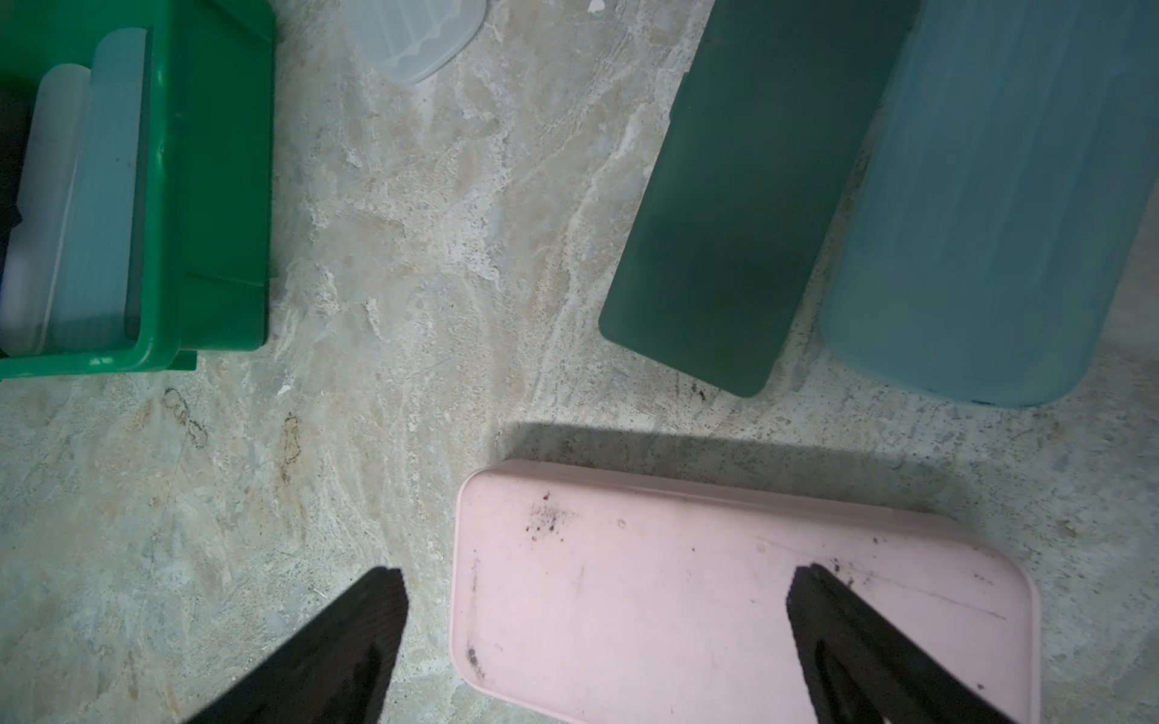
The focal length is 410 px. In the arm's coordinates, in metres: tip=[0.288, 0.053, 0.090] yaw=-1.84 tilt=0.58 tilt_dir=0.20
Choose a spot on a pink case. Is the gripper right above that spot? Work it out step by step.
Pink case: at (622, 579)
Spot straight below the gripper: (632, 512)
Offset right in the picture ~ -0.004 m
Offset up in the picture ~ -0.024 m
Picture right, in the arm's axes = (cos(yaw), sin(yaw)) = (cos(-1.84), sin(-1.84)) = (-0.266, -0.964)
Picture up, in the arm's axes = (-sin(yaw), cos(yaw)) = (0.964, -0.266)
Move = offset right * picture right + offset up * picture up = -0.004 * (-0.266, -0.964) + (-0.024) * (0.964, -0.266) = (-0.022, 0.010) m
Target = tip + move = (0.288, 0.053) + (-0.022, 0.010) = (0.266, 0.063) m
Distance to move = sqrt((-0.022)**2 + 0.010**2) = 0.024 m
Lined up (within 0.02 m)? 0.024 >= 0.02, so no
